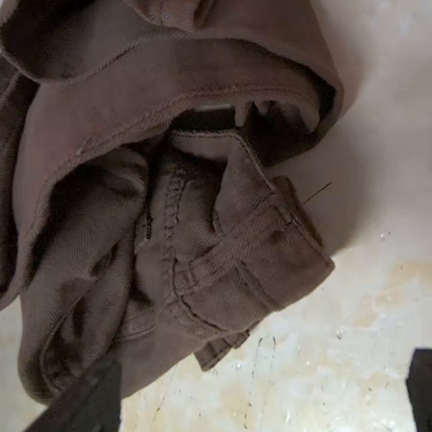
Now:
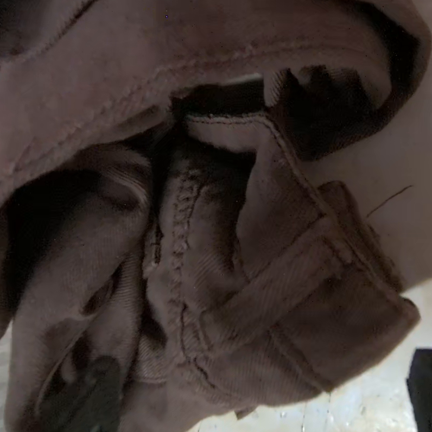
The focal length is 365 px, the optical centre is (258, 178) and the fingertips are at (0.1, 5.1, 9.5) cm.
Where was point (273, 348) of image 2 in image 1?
[239, 279]
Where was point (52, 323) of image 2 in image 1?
[67, 279]
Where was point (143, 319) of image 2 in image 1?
[131, 287]
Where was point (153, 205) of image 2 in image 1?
[147, 195]
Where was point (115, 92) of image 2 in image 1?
[152, 107]
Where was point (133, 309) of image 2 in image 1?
[124, 277]
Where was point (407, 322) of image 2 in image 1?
[325, 264]
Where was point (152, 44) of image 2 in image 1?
[175, 80]
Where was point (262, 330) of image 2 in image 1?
[232, 267]
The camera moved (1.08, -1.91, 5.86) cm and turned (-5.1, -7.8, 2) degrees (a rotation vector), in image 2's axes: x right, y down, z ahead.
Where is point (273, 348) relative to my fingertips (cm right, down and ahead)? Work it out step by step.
Match in image 1: (239, 279)
Lens distortion: small
Without the rotation = (239, 279) rotated by (5.1, 7.8, -2) degrees = (292, 245)
Disparity in y = 245 - 348 = -103 px
Pixels from centre = 245 - 178 = 67 px
Depth = (focal length × move down - pixels from centre × move ahead) / disparity = (365 × (-1.91) - 67 × 5.86) / (-103) = (-697.15 - 392.62) / (-103) = -1089.77 / (-103) = 10.6 cm
Right of the camera ≈ 0.4 cm
Down from the camera ≈ 4.6 cm
From the fingertips = (right, down, depth) - fingertips = (0.4, 4.6, 10.6) - (0.1, 5.1, 9.5) = (0.3, -0.5, 1.1) cm
Between the fingers? maybe
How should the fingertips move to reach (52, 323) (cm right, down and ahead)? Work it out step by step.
Match in image 1: (67, 279)
Lens distortion: small
Without the rotation = (67, 279) rotated by (5.1, 7.8, -2) degrees = (132, 245)
Disparity in x = 132 - 52 = 80 px
Pixels from centre = 132 - 258 = -126 px
Depth = (focal length × move right - pixels from centre × move ahead) / disparity = (365 × 1.08 - (-126) × 5.86) / 80 = (394.2 - (-738.36)) / 80 = 1132.56 / 80 = 14.2 cm
Right of the camera ≈ -8.1 cm
Down from the camera ≈ 5.2 cm
From the fingertips = (right, down, depth) - fingertips = (-8.1, 5.2, 14.2) - (0.1, 5.1, 9.5) = (-8.2, 0.1, 4.7) cm
Between the fingers? no
